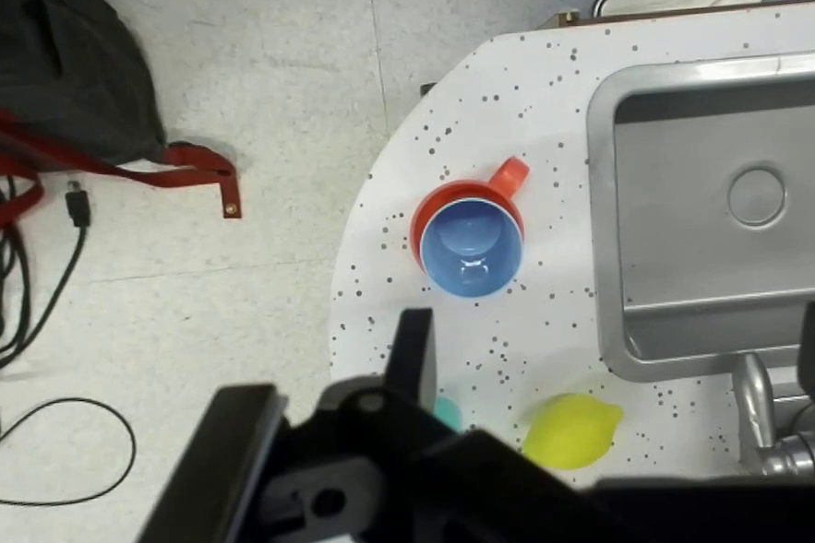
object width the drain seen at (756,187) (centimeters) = 3.8
